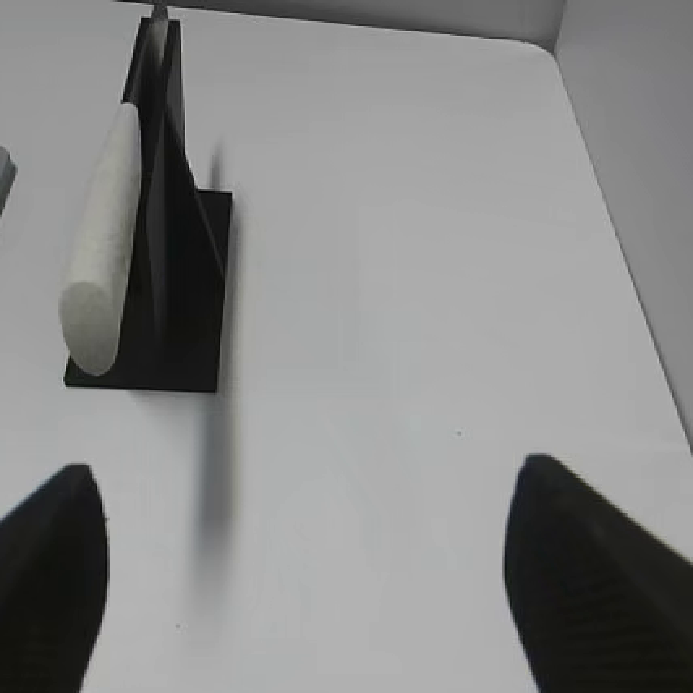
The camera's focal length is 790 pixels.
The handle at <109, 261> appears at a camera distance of 0.27 metres.
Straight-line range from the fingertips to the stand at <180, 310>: 0.33 metres.
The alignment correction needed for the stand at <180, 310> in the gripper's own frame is 0.07 metres to the left and 0.08 metres down.
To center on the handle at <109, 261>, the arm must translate left.
